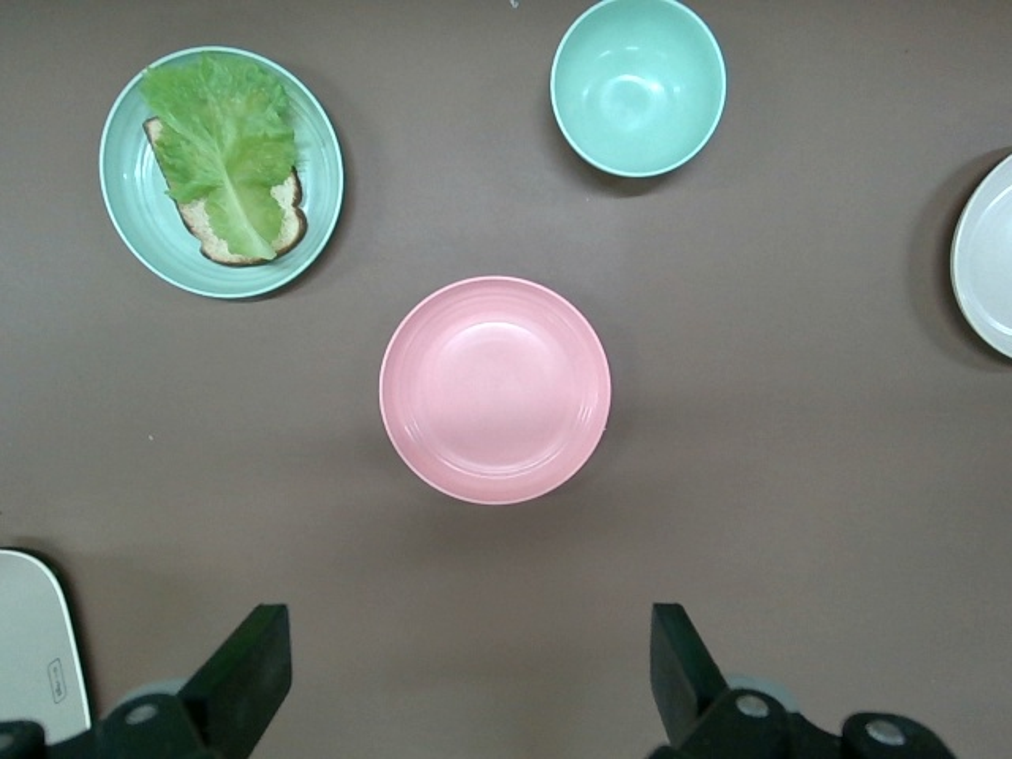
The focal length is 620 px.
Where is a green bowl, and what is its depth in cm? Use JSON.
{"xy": [638, 70], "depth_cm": 50.0}
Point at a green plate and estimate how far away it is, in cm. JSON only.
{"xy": [143, 212], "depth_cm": 51.8}
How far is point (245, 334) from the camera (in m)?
0.54
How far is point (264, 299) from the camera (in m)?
0.54
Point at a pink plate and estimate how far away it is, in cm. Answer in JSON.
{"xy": [494, 378], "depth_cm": 54.5}
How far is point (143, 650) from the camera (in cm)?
58.0
